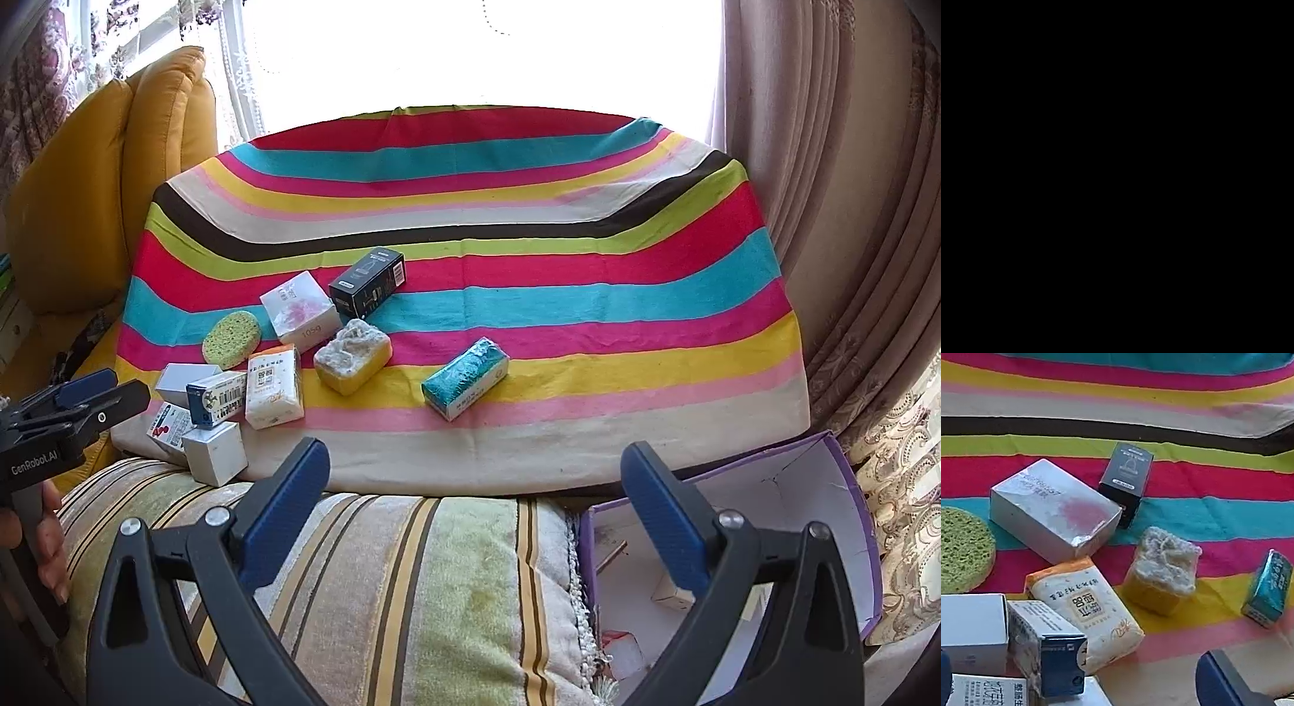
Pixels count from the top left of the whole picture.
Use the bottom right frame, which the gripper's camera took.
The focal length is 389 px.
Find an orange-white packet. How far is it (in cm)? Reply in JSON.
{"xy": [1085, 611], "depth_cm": 24.5}
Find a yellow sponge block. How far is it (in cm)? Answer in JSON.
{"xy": [1161, 570], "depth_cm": 28.0}
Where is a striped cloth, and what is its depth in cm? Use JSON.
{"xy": [1016, 416], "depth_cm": 45.2}
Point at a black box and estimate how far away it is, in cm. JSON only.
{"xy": [1126, 482], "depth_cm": 33.0}
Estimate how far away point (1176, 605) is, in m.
0.28
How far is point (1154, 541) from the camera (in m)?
0.30
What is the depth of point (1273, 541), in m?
0.39
